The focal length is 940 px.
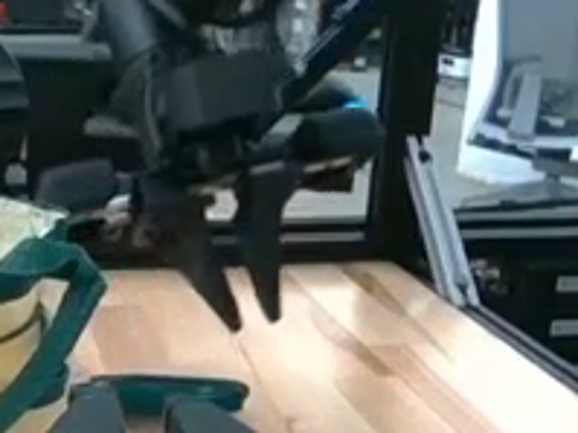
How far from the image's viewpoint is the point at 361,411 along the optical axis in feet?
1.712

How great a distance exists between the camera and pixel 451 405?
53.8 cm

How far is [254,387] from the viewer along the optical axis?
1.744 feet

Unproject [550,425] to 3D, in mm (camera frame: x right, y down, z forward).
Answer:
(132, 110, 529)

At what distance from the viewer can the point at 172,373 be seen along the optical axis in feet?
1.760

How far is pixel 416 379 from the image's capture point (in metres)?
0.563

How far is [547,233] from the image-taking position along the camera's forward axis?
2.949 feet

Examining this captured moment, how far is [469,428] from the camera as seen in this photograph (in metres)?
0.516

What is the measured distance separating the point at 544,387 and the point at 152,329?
227 millimetres

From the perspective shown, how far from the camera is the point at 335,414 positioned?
0.515m

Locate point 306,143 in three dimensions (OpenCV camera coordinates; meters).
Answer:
(0.006, -0.037, 0.498)

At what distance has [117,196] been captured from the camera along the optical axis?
512 millimetres

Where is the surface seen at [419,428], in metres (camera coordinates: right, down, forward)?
(0.065, 0.110, 0.510)
